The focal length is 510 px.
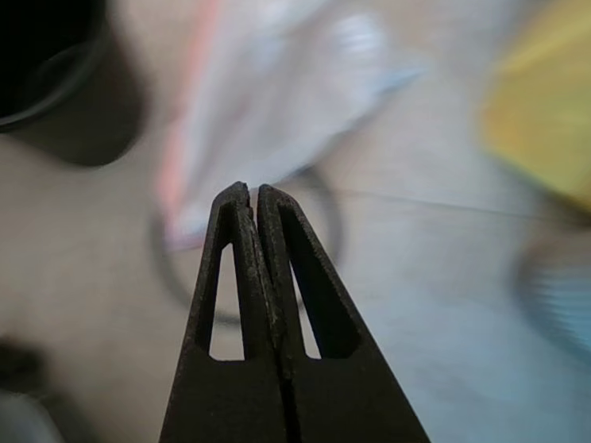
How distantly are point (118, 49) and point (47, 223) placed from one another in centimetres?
30.6

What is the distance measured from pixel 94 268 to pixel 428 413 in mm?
486

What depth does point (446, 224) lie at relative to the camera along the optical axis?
28.16 inches

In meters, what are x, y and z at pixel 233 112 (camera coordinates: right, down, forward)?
(-0.067, -0.116, 0.537)

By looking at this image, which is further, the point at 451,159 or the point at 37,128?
the point at 451,159

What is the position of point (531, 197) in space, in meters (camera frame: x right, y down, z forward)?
(0.307, -0.032, 0.724)

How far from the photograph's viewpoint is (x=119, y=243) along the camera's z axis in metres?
0.692

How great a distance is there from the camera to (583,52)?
1.873ft

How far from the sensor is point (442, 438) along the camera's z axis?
68.4 cm

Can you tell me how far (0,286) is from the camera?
67.5 cm

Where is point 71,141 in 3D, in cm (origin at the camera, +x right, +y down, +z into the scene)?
(-26.3, -9.4, 56.3)

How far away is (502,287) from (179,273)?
0.428 meters

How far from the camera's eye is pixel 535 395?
70.2 cm

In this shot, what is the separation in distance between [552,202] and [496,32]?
0.797ft

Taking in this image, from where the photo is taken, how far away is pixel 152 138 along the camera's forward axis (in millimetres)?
716

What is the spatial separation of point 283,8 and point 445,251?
376 millimetres

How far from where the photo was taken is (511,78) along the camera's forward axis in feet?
2.182

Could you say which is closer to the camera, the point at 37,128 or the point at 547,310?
the point at 37,128

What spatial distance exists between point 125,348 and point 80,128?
12.27 inches

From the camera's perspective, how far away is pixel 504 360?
703 millimetres
